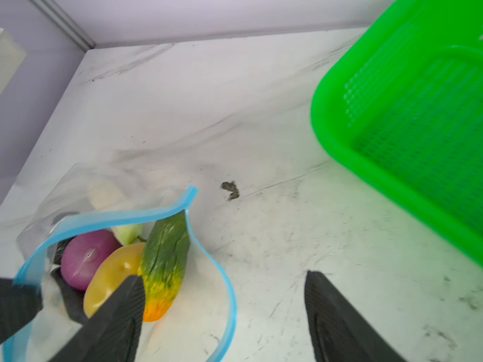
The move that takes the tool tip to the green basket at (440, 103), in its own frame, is 263 millimetres right, 3 millimetres up and 210 millimetres forward.
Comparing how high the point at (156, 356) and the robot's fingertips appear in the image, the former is lower.
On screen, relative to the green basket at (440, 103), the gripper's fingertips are lower.
